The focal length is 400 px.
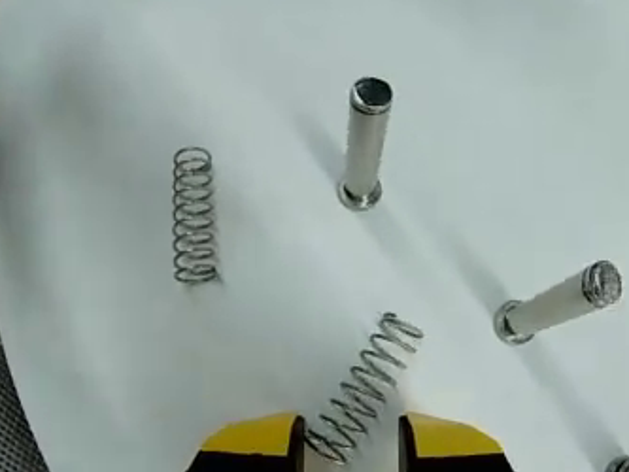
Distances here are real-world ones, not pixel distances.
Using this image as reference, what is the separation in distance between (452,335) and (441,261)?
27mm

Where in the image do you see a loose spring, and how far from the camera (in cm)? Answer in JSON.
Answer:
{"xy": [365, 382], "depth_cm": 12.6}

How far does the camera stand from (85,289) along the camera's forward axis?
0.467ft

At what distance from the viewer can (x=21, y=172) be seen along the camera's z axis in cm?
16.8

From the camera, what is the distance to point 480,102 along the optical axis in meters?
0.17

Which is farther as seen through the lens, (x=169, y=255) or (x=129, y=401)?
(x=169, y=255)

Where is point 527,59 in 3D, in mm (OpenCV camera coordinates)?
(115, -98, 182)

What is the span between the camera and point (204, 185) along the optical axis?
0.16 meters

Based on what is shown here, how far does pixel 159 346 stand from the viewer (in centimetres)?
13.3

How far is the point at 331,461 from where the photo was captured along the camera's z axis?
11.6 centimetres

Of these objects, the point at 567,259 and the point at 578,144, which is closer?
the point at 567,259

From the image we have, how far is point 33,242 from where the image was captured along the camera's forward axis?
15.2 centimetres

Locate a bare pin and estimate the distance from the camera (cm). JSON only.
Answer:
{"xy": [365, 142], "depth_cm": 11.6}

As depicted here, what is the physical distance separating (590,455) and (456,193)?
0.392ft

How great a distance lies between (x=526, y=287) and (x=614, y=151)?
9.8 centimetres

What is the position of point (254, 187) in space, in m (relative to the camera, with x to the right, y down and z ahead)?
(-0.024, -0.019, 0.156)

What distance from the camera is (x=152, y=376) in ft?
0.42

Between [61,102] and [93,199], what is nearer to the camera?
[93,199]

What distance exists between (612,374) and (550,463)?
0.04 meters
